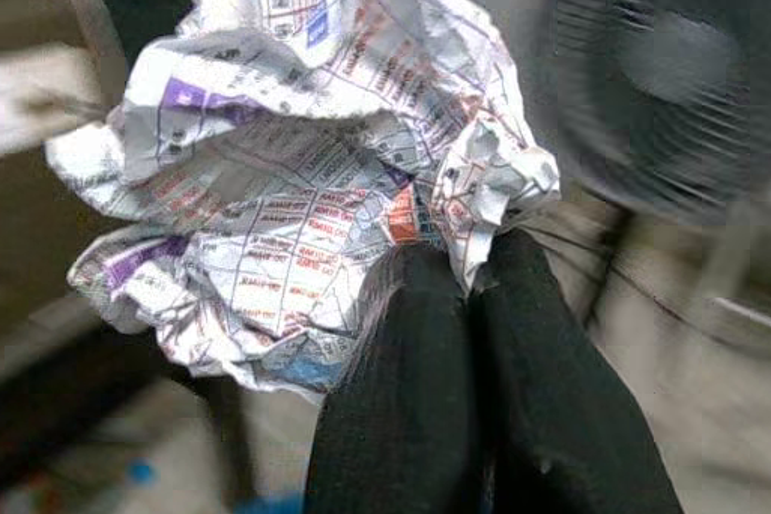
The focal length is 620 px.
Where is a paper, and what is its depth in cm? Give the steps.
Location: (328, 123)
Edge pixels: (148, 323), (470, 1)
Apparent size = √((470 - 148)² + (323 - 1)²) = 455 px
True size ≈ 7.6 cm
Distance from the camera = focal length · true size / apparent size = 620 · 7.6 / 455 = 10.4 cm
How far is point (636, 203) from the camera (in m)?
0.488
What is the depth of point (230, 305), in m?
0.108
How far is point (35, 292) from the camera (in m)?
0.405
